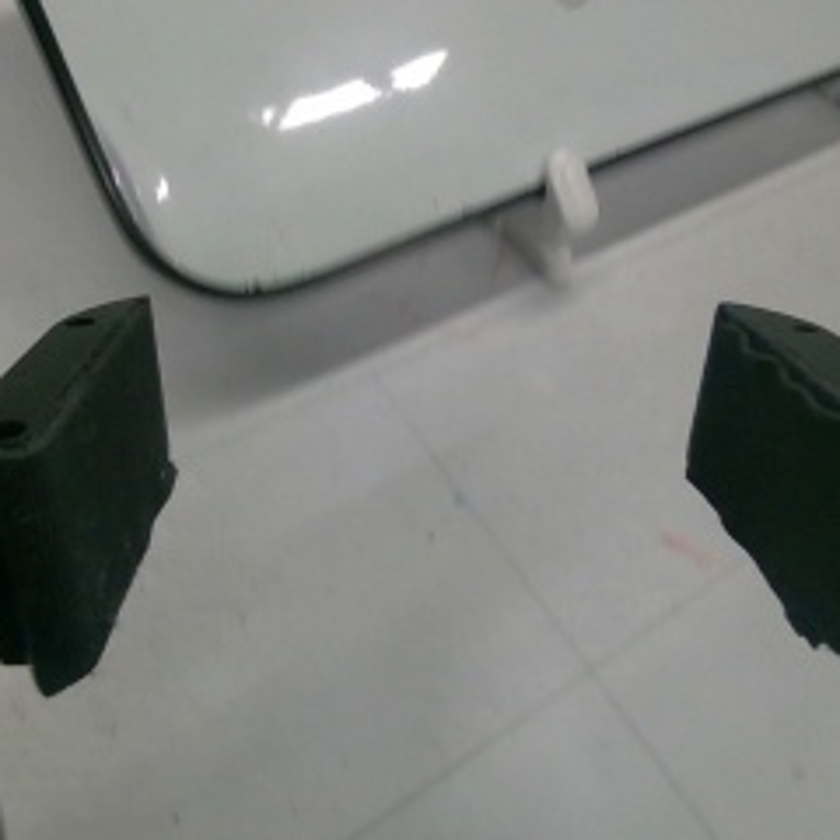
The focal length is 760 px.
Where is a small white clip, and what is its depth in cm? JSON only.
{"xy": [540, 236], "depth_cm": 22.5}
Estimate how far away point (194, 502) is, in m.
0.18
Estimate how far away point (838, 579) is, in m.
0.08
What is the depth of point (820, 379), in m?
0.09
